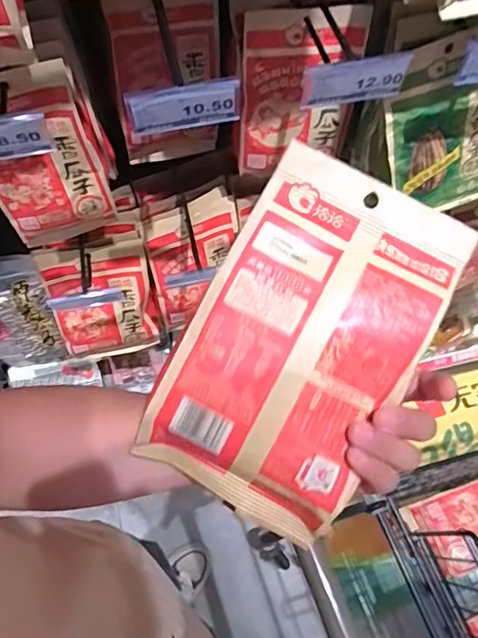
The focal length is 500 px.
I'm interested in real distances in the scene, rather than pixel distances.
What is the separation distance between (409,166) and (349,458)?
444 millimetres

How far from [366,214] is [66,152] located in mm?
384

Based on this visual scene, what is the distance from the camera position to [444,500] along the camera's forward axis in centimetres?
88.5

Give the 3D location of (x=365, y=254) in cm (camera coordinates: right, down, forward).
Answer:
(8.1, -4.1, 31.8)

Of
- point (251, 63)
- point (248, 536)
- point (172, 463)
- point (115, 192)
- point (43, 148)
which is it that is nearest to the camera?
point (172, 463)

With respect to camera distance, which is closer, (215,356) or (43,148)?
(215,356)

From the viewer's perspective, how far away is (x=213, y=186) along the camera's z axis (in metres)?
0.810

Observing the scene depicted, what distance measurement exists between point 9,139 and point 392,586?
1274mm

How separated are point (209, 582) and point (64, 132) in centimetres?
106.0

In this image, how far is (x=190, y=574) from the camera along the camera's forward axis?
1189mm

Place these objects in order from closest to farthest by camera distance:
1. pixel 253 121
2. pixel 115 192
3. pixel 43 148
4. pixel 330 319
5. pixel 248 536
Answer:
pixel 330 319, pixel 43 148, pixel 253 121, pixel 115 192, pixel 248 536

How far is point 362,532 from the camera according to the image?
4.312 feet

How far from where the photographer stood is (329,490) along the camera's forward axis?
1.002ft

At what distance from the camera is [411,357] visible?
30.7cm

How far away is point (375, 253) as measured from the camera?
1.051 ft

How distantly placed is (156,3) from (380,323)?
46.1 centimetres

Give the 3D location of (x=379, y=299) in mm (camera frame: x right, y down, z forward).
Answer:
(87, -12, 308)

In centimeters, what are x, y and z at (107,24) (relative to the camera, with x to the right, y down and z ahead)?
(-15.1, -33.7, 56.5)

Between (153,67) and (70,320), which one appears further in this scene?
(70,320)

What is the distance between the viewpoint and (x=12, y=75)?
0.496 meters

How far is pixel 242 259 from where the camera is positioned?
0.312 metres

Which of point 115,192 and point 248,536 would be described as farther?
point 248,536

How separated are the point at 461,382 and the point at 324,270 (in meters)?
1.294
